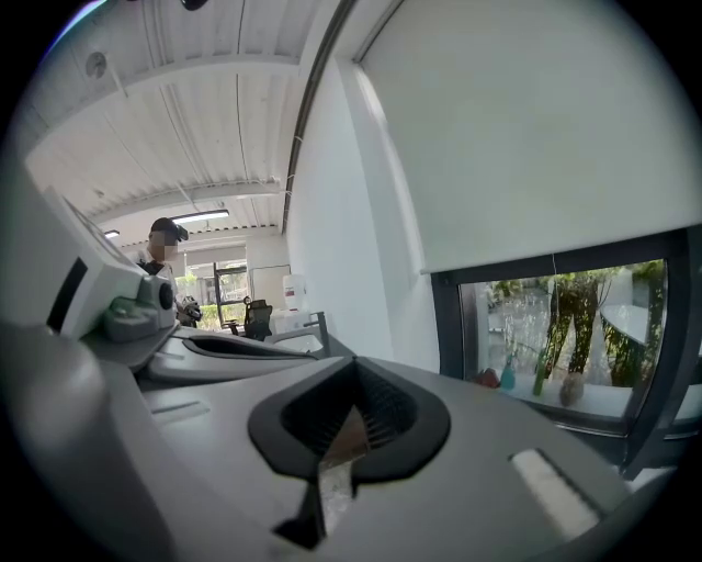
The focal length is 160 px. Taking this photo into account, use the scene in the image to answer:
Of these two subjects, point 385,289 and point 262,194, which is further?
point 262,194

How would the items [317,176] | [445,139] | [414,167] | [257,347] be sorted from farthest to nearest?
[317,176], [414,167], [445,139], [257,347]

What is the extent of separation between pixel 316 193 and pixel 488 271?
3.735ft

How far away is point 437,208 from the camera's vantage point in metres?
0.480

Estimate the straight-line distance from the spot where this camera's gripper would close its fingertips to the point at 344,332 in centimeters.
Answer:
82.1

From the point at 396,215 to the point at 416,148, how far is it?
0.273 meters

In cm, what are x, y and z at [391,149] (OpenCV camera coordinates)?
(16.3, -54.5, 59.2)

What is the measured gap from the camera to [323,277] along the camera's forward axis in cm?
117.7

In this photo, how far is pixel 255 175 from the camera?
2.120 m

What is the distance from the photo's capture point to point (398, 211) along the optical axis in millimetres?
564

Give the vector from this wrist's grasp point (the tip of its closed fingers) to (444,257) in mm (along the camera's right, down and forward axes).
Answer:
(300, -118, 378)

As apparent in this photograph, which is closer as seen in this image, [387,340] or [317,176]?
[387,340]

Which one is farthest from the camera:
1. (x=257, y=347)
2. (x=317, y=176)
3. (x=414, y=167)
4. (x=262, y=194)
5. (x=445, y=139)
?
(x=262, y=194)

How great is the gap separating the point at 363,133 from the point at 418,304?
71.3 cm

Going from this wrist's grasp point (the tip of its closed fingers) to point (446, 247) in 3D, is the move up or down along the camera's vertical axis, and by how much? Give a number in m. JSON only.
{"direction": "up", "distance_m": 0.148}

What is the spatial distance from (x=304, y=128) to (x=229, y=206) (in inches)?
95.73

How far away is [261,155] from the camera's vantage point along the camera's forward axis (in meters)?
1.757

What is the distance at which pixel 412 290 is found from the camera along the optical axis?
552 millimetres

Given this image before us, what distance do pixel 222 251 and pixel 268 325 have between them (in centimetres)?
283.5

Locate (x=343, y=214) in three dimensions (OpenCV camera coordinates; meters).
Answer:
(-0.039, -0.284, 0.714)

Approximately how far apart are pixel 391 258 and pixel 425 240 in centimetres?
15.1

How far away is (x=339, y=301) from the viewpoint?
0.902 metres

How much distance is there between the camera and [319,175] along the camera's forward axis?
1.009 metres

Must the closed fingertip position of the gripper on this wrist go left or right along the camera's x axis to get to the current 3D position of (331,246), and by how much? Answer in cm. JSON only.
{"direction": "left", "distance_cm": 11.1}

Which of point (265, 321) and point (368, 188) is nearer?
point (368, 188)

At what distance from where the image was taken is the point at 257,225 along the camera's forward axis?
3953 mm

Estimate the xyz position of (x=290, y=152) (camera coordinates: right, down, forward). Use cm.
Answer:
(-75.8, -152.6, 165.2)
